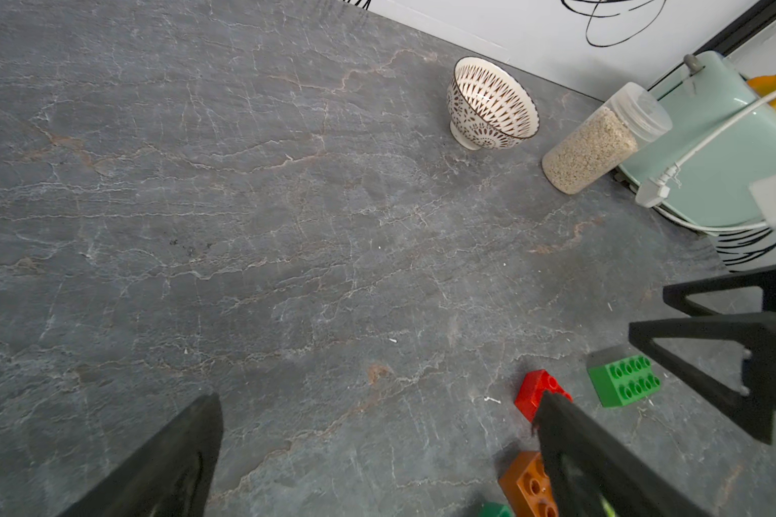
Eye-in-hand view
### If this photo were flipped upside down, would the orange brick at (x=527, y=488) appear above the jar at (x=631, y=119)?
Yes

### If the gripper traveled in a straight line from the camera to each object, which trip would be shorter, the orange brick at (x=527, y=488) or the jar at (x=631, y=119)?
The orange brick

